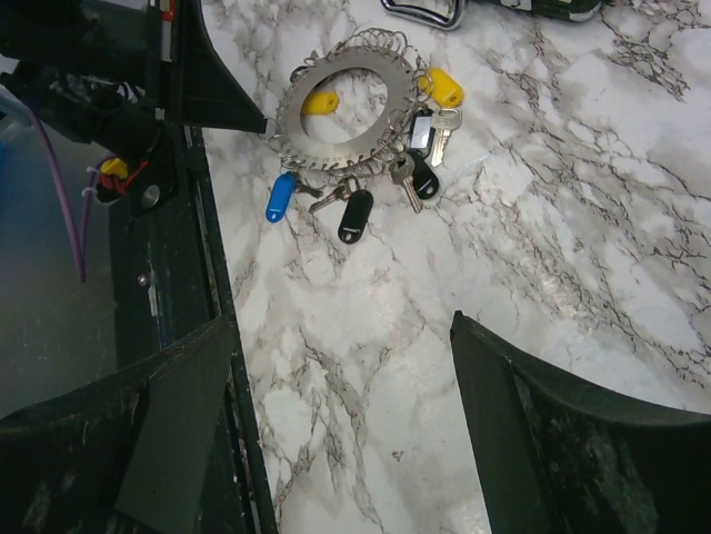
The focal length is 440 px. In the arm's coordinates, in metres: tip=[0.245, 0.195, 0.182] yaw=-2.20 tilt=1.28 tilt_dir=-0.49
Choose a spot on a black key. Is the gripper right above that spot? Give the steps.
Black key: at (359, 206)
Going straight down, the gripper lands at: (456, 383)
Offset right in the picture: about -0.067 m
Offset up in the picture: about 0.148 m
Picture right, in the arm's axes = (cos(yaw), sin(yaw)) = (cos(-2.20), sin(-2.20)) = (-0.589, -0.808)
Picture up, in the arm's axes = (-sin(yaw), cos(yaw)) = (0.808, -0.589)
Move = offset right * picture right + offset up * picture up = -0.067 * (-0.589, -0.808) + 0.148 * (0.808, -0.589) = (0.159, -0.033) m
New position = tip + move = (0.245, 0.195) + (0.159, -0.033) = (0.404, 0.162) m
Distance to move = sqrt(0.159^2 + (-0.033)^2) = 0.162 m
Lined up (within 0.02 m)? 0.162 >= 0.02, so no
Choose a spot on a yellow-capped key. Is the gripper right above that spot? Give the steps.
Yellow-capped key: at (446, 91)
Going straight down, the gripper lands at: (456, 383)
Offset right in the picture: about 0.015 m (measured parallel to the ground, though from here the point appears left of the landing spot)
Offset up in the picture: about 0.234 m
Picture right, in the arm's axes = (cos(yaw), sin(yaw)) = (cos(-2.20), sin(-2.20)) = (-0.589, -0.808)
Picture up, in the arm's axes = (-sin(yaw), cos(yaw)) = (0.808, -0.589)
Move = offset right * picture right + offset up * picture up = 0.015 * (-0.589, -0.808) + 0.234 * (0.808, -0.589) = (0.180, -0.150) m
New position = tip + move = (0.245, 0.195) + (0.180, -0.150) = (0.425, 0.045) m
Distance to move = sqrt(0.180^2 + (-0.150)^2) = 0.234 m
Lined up (within 0.02 m)? 0.234 >= 0.02, so no
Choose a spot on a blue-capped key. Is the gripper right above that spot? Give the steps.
Blue-capped key: at (284, 186)
Going straight down, the gripper lands at: (456, 383)
Offset right in the picture: about -0.144 m
Offset up in the picture: about 0.189 m
Picture right, in the arm's axes = (cos(yaw), sin(yaw)) = (cos(-2.20), sin(-2.20)) = (-0.589, -0.808)
Picture up, in the arm's axes = (-sin(yaw), cos(yaw)) = (0.808, -0.589)
Move = offset right * picture right + offset up * picture up = -0.144 * (-0.589, -0.808) + 0.189 * (0.808, -0.589) = (0.238, 0.005) m
New position = tip + move = (0.245, 0.195) + (0.238, 0.005) = (0.483, 0.200) m
Distance to move = sqrt(0.238^2 + 0.005^2) = 0.238 m
Lined up (within 0.02 m)? 0.238 >= 0.02, so no
